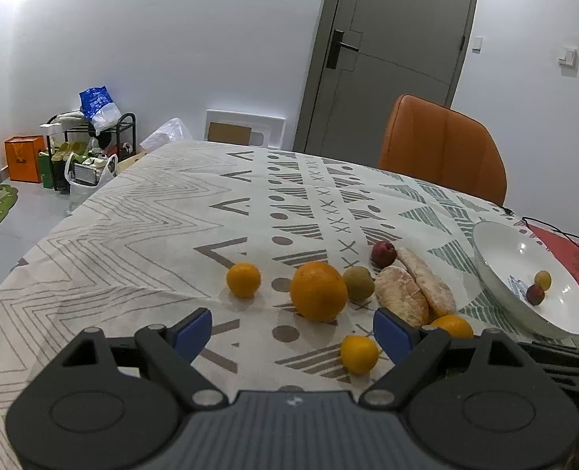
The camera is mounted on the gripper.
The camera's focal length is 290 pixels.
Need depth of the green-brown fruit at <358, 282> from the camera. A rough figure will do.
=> 224mm
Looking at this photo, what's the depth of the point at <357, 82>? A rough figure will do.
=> 1481mm
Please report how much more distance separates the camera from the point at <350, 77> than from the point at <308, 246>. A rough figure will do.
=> 1200mm
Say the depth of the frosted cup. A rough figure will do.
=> not in view
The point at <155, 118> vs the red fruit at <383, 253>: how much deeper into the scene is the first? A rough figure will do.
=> 1301mm
